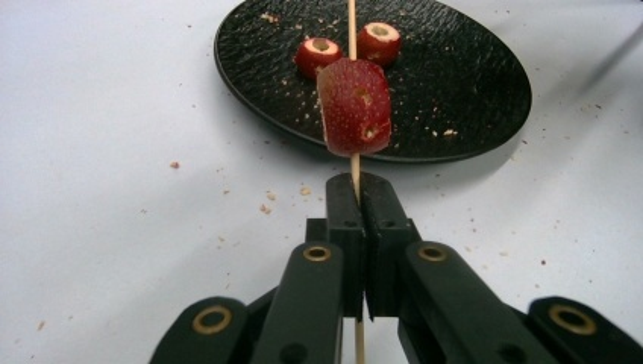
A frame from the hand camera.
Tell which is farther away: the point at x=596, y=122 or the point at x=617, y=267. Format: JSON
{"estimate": "point at x=596, y=122"}
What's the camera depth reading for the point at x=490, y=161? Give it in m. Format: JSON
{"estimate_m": 0.198}
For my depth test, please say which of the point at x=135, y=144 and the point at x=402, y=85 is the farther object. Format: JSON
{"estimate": "point at x=402, y=85"}
